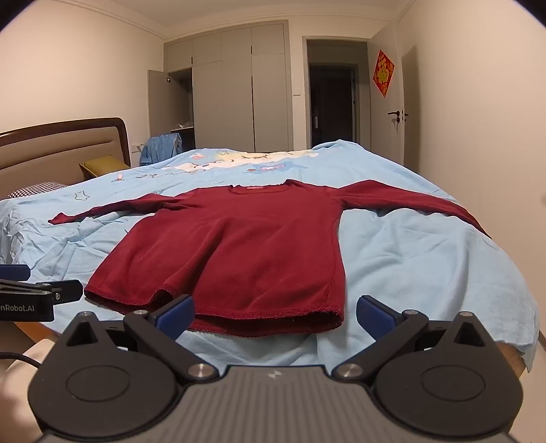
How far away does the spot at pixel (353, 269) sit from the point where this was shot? ~31.4 centimetres
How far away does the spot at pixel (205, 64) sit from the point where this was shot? ~271.0 centimetres
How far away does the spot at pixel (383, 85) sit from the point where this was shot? ~220.8 centimetres
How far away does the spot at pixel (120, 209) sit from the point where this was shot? ~54.6 centimetres
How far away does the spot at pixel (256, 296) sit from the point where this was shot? ~28.1 centimetres
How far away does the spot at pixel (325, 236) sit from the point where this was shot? ~37.3 centimetres
